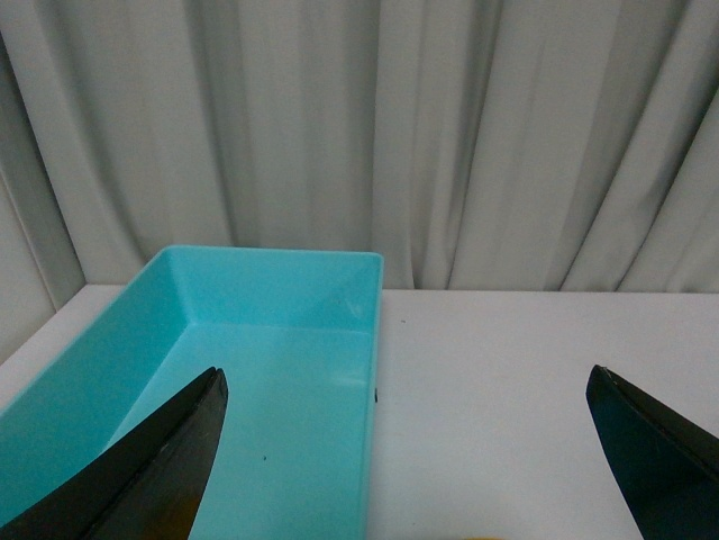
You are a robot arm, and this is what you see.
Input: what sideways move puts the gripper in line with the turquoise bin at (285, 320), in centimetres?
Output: About 9.4 centimetres to the left, I think.
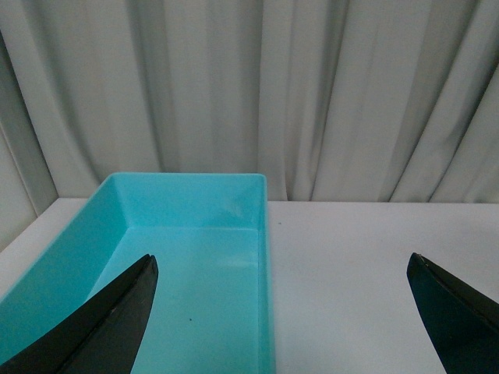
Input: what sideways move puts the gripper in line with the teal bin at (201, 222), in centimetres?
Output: About 8.8 centimetres to the left, I think.
